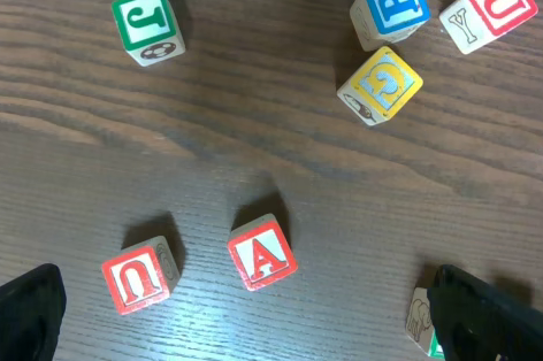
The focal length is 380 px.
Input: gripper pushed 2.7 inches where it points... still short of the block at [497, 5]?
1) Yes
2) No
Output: 1
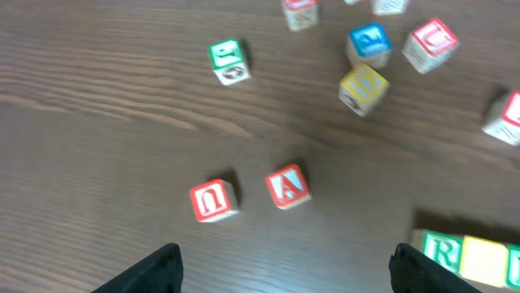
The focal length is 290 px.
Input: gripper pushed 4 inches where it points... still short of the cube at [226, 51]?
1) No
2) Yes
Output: 2
